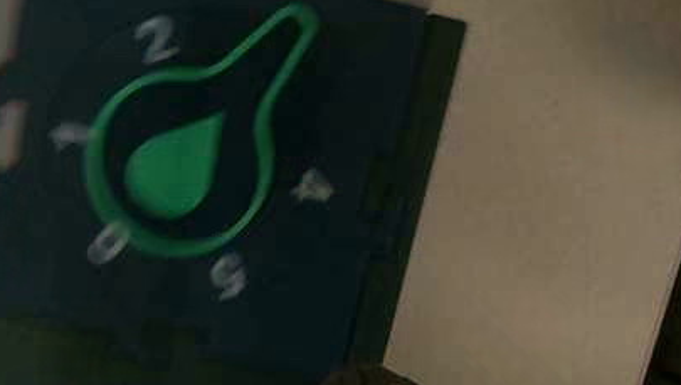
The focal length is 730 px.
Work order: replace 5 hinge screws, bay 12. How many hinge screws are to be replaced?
5 screws
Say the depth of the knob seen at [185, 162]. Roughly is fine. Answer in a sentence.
The range from the camera to the knob seen at [185, 162] is 0.16 metres.
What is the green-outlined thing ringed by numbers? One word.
Knob
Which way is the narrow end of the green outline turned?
Up and to the right
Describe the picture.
A dark panel with a green-outlined dial and pale numbers around it sits beside a plain beige surface.
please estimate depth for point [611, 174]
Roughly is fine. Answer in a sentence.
In camera coordinates, point [611, 174] has a depth of 0.28 metres.
